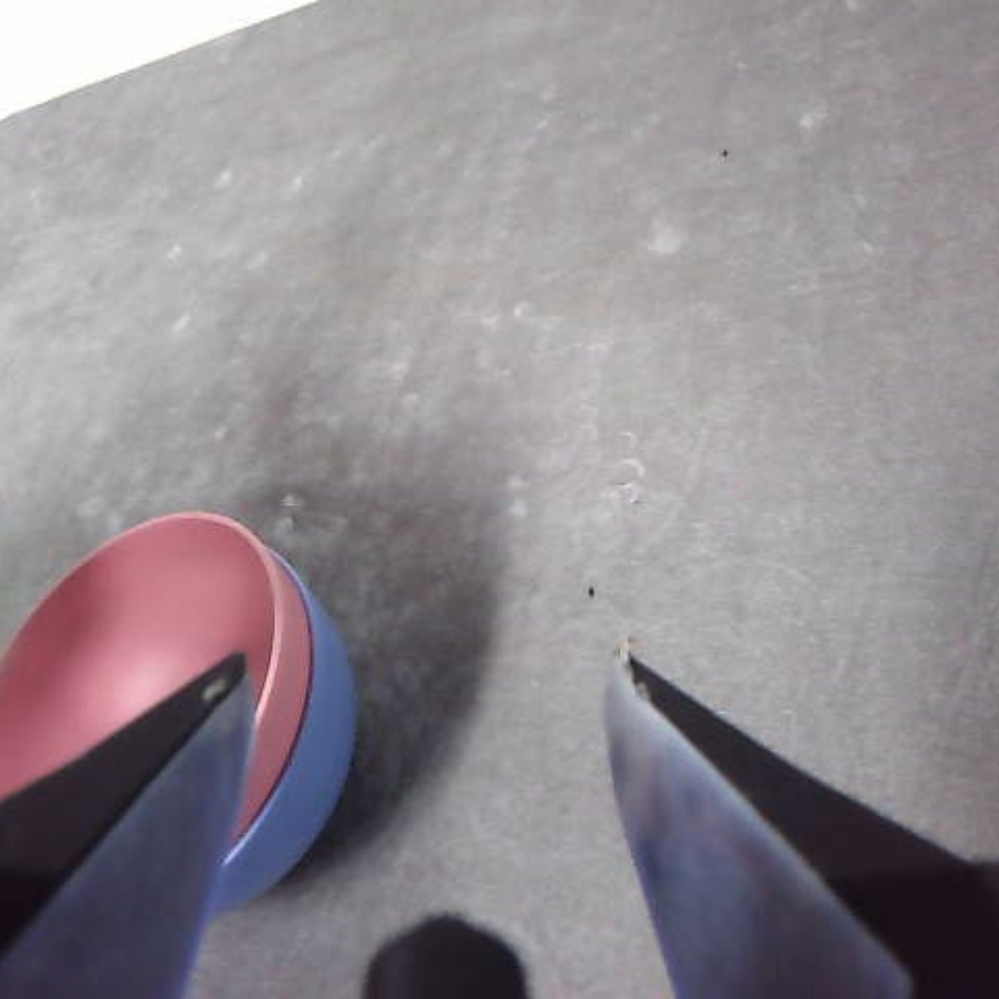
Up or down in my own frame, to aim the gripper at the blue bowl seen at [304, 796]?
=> down
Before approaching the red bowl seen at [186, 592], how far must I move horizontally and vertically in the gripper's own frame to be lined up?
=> left by 4.0in, down by 4.1in
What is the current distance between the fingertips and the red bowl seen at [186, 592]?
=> 11.1in
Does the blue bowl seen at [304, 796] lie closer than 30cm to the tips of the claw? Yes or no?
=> yes
